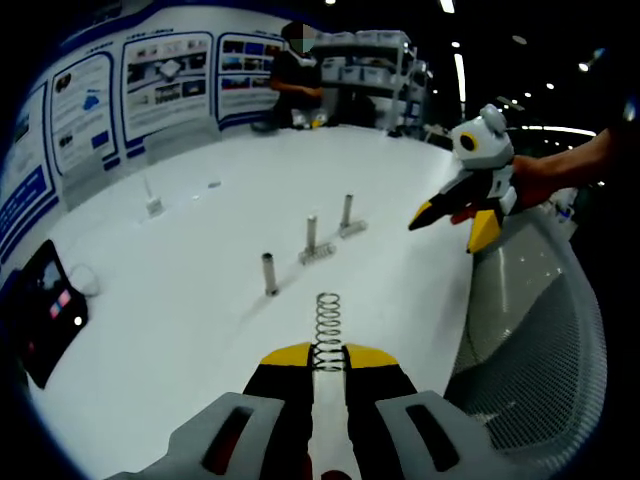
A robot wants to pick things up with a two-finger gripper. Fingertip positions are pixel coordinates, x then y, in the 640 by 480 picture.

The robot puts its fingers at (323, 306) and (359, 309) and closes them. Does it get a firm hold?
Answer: No

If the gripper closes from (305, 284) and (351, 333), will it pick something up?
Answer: No

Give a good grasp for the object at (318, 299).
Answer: [[295, 304], [358, 301]]

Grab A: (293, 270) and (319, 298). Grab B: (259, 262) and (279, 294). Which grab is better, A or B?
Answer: B

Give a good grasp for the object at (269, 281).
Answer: [[255, 279], [284, 274]]

